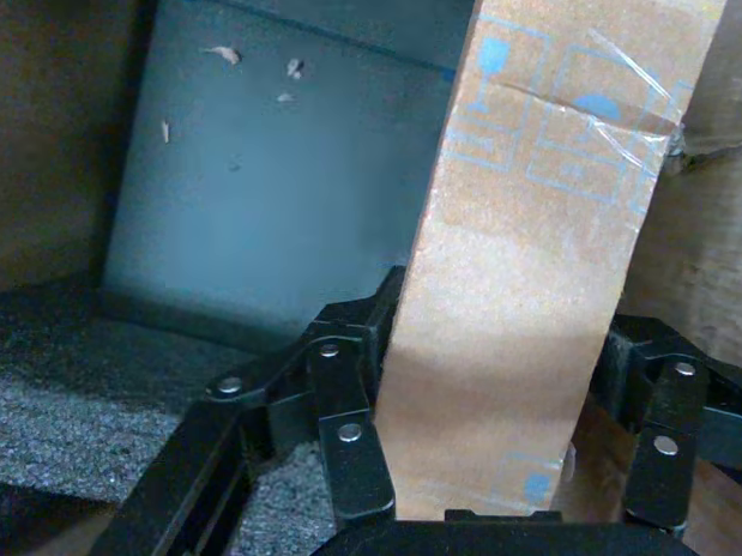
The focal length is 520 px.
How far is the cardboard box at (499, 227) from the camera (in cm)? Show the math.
Physical size ≈ 4.9 cm
Endpoints: (427, 202), (625, 272)
Size in the image = √((625 − 427)² + (272 − 202)²) = 210 px
Distance = focal length × physical size / size in the image = 520 × 4.9 / 210 = 12.1 cm
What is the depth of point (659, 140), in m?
0.118
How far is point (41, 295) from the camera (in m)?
0.287
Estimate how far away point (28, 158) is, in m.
0.260
